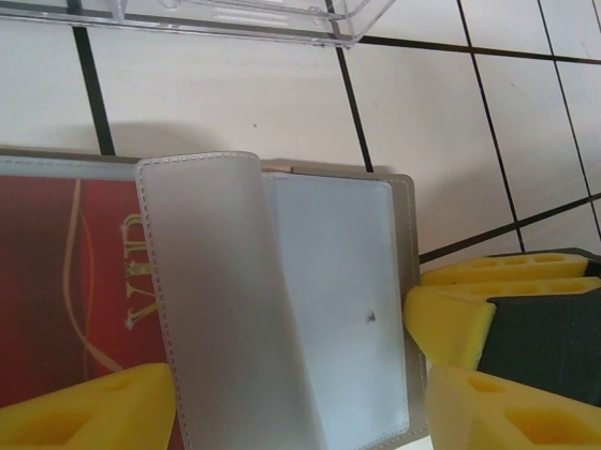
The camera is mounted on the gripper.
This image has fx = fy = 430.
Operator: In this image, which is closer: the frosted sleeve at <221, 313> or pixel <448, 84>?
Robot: The frosted sleeve at <221, 313>
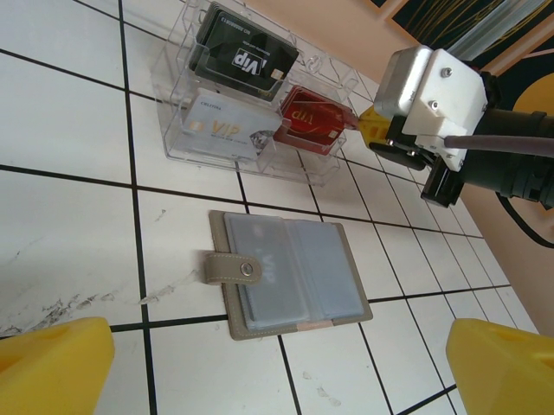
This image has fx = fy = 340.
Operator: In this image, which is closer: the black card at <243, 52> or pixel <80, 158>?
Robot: Pixel <80, 158>
